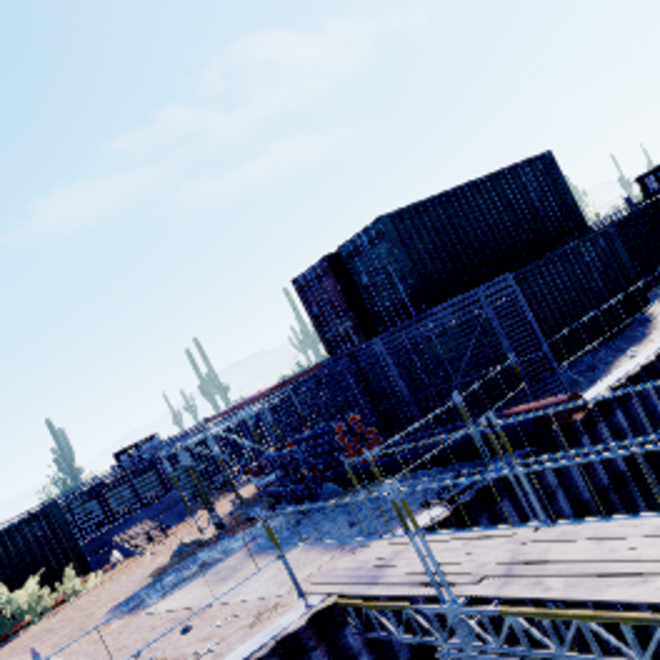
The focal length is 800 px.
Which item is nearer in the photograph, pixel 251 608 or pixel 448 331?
pixel 251 608

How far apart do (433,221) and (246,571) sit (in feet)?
29.0

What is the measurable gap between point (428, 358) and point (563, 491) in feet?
19.9

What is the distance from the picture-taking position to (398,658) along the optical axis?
36.4 feet

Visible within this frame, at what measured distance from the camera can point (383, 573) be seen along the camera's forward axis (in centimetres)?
1070

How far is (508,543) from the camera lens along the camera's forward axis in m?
9.06

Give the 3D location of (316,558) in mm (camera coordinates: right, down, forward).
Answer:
(-40, 3611, 13583)

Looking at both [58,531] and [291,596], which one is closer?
[291,596]

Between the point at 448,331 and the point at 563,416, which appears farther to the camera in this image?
the point at 448,331

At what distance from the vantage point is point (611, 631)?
12681mm

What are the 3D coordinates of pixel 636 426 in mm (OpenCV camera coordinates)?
(5606, 1761, 13876)

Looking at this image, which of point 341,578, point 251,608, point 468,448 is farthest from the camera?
point 468,448

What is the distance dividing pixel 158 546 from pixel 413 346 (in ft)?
43.5

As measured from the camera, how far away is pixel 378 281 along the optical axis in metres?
20.1

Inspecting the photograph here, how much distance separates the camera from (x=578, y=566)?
24.2ft

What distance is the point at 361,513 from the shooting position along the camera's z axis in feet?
48.8

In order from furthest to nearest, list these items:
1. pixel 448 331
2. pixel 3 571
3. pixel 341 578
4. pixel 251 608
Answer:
pixel 3 571, pixel 448 331, pixel 251 608, pixel 341 578

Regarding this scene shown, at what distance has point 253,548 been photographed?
1764 cm

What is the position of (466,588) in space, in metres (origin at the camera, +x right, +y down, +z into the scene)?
(1.49, 2.67, 8.47)

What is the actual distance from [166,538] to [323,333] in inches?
348

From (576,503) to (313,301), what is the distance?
11695 millimetres

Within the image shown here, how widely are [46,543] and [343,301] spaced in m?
12.2

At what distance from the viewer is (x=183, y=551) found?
21142 millimetres
